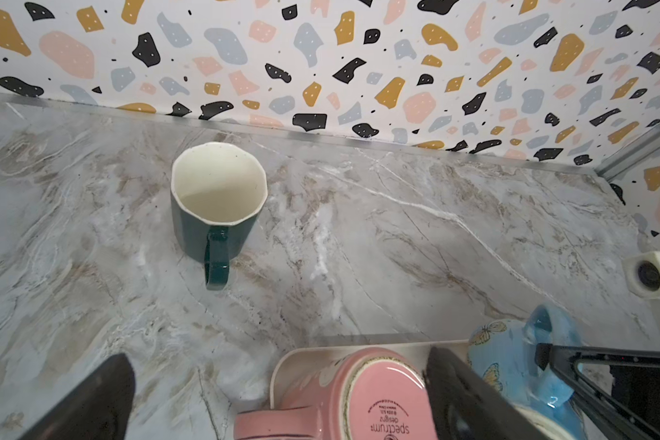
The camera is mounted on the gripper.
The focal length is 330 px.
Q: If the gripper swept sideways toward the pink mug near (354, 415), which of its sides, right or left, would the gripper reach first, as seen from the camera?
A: left
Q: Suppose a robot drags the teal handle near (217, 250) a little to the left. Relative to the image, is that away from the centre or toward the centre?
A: away from the centre
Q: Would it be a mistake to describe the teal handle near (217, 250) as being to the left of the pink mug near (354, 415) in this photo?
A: no
